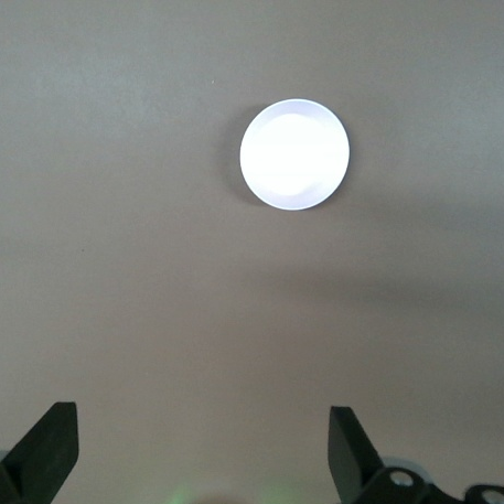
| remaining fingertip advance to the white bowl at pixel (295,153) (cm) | 34.6 |
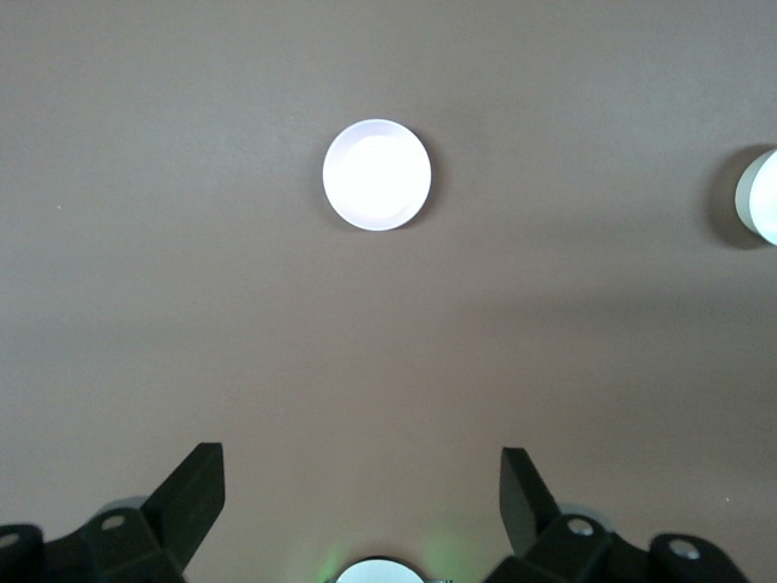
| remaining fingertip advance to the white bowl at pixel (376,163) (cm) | 40.0 |
